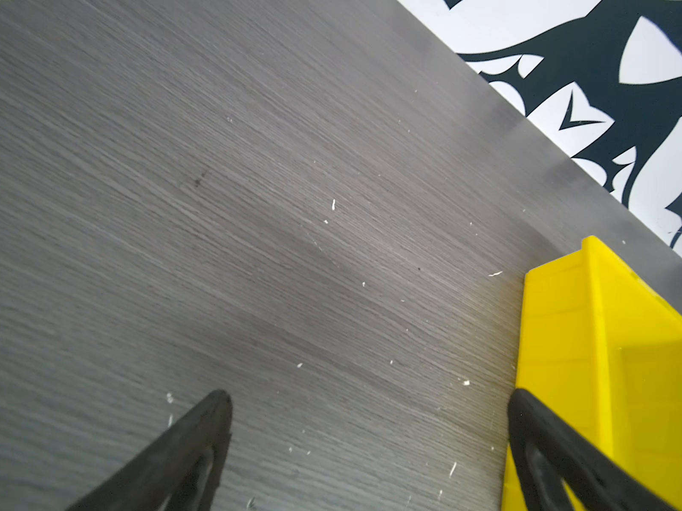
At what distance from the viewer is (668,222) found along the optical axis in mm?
539

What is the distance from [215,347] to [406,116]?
0.972 ft

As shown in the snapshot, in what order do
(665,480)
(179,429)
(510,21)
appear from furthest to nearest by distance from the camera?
(510,21) → (665,480) → (179,429)

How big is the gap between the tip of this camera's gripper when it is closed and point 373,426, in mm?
114

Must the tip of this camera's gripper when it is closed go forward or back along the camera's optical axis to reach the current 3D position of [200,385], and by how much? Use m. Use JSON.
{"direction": "forward", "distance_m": 0.069}

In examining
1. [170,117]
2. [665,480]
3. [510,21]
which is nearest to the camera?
[170,117]

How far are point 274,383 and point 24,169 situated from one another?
177 mm

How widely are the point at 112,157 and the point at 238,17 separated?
0.185 m

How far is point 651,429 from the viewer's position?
265 mm

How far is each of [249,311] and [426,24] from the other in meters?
0.521

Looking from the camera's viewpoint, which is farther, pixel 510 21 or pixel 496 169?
pixel 510 21

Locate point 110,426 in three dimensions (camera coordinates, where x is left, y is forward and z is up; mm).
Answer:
(107, 146, -75)

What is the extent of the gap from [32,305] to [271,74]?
230 mm

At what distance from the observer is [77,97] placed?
19.4 cm

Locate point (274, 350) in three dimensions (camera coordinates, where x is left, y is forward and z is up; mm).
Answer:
(41, 185, -55)

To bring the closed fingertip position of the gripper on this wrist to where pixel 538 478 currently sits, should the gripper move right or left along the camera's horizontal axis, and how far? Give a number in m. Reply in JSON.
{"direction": "right", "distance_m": 0.049}

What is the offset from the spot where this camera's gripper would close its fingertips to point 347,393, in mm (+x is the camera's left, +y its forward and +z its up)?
(2, 97, -37)

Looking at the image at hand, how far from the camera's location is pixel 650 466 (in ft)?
0.830

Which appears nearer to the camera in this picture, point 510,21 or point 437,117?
point 437,117

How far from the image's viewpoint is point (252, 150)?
0.230 m

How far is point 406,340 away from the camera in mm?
223

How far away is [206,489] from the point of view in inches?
3.41

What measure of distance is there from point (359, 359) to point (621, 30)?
1.872ft

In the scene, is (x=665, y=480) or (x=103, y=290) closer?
(x=103, y=290)

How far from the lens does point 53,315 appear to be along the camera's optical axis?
0.503ft

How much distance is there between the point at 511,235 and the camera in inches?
12.96

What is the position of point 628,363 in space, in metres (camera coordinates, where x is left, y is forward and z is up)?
(-0.332, 0.307, -0.117)
